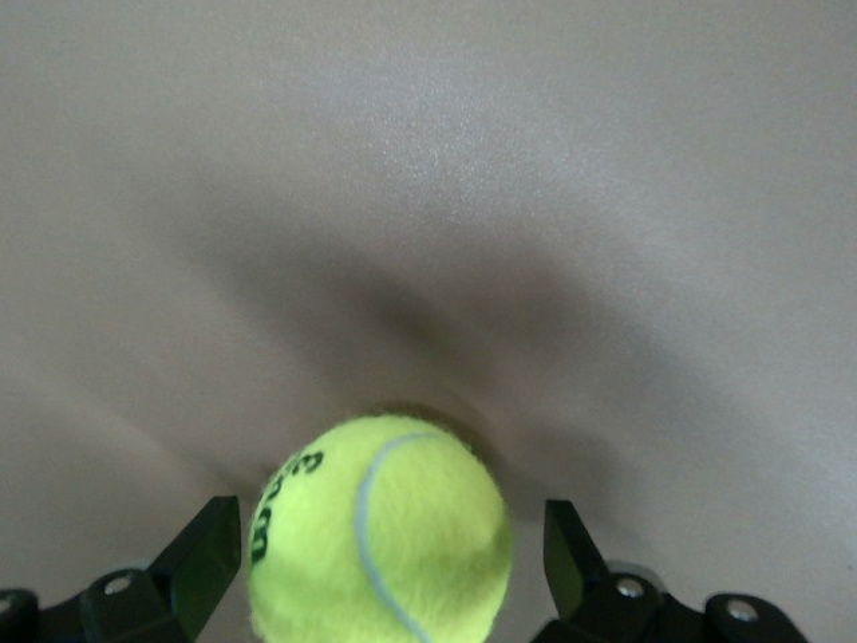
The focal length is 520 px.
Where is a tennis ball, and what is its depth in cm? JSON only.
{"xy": [382, 532], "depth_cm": 11.9}
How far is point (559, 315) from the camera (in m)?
0.15
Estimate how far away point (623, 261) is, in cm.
14.7
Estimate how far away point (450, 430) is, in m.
0.16
